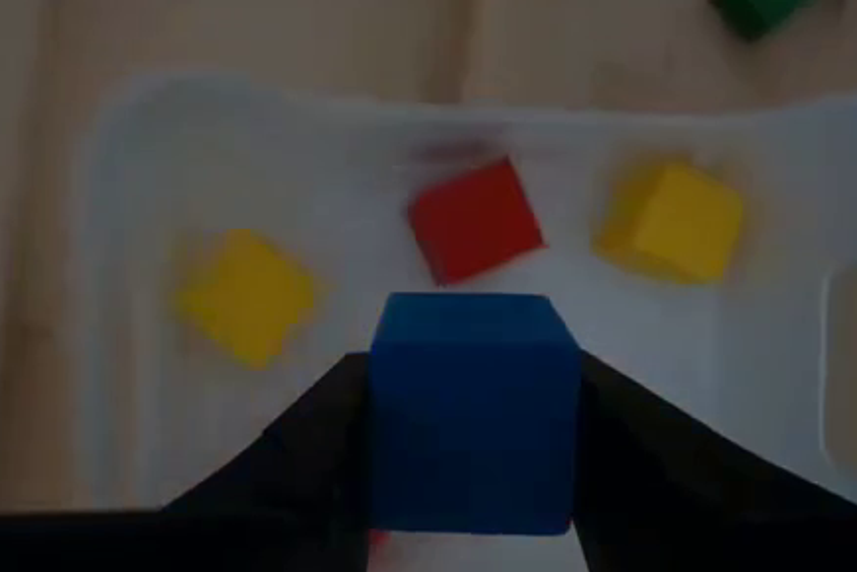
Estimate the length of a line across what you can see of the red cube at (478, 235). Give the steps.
Real size ~ 3.0 cm
Opposite edges: (453, 176), (494, 270)
Size in the image = sqrt((494 - 453)**2 + (270 - 176)**2) = 103 px
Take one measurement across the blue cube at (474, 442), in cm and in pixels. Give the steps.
Real size ~ 3.6 cm
Opposite edges: (474, 294), (474, 533)
Size in the image = 533 - 294 = 239 px
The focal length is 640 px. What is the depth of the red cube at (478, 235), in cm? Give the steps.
Distance from the camera = focal length * real size / size in the image = 640 * 3.0 / 103 = 18.6 cm
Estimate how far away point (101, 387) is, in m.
0.206
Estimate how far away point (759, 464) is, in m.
0.067
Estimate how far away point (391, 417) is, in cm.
8.6
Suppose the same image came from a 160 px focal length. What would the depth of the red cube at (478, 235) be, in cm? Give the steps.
Distance from the camera = focal length * real size / size in the image = 160 * 3.0 / 103 = 4.7 cm
